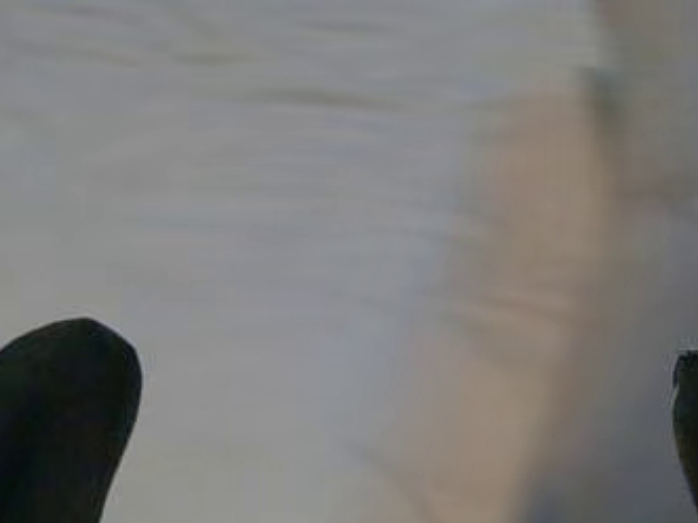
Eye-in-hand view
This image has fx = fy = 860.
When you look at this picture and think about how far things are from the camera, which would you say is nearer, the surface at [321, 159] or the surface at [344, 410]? the surface at [344, 410]
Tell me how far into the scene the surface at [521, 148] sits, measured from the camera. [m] 0.522 meters
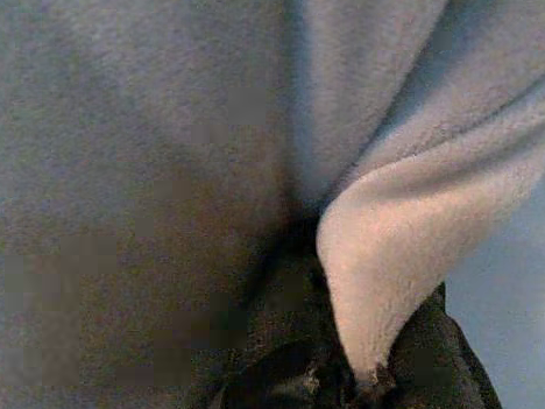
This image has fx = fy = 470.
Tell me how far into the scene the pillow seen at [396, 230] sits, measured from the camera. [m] 0.060 meters
